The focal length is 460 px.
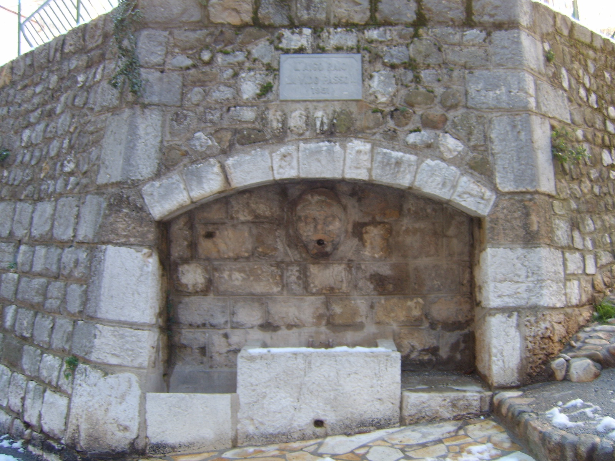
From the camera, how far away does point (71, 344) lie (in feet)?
9.84

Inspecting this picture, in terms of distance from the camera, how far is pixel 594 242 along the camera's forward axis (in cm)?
339

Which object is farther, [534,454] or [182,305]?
[182,305]

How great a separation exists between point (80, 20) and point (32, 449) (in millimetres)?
3238

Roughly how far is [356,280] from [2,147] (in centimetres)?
350

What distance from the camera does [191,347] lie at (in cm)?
325

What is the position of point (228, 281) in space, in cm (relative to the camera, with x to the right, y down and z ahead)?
(-56, 36, 327)

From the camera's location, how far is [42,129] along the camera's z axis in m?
3.81

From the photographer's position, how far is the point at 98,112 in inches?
126

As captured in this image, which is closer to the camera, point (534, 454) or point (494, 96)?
point (534, 454)

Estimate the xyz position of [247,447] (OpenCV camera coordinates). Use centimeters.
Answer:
(-36, 131, 279)

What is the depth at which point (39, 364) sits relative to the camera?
3211 millimetres

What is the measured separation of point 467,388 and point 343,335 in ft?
2.82

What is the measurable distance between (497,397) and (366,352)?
32.1 inches

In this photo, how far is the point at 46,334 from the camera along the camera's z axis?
3.22 metres

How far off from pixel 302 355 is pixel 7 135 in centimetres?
351

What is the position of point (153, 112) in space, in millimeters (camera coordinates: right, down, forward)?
(-1003, -765, 3016)

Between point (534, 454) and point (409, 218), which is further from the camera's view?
point (409, 218)

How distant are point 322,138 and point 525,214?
1.36m

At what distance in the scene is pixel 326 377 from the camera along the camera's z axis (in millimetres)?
2816

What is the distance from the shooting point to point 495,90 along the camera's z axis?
301cm

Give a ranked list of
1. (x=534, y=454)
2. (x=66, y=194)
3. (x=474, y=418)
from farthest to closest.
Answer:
(x=66, y=194), (x=474, y=418), (x=534, y=454)

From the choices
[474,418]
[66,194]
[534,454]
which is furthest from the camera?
[66,194]
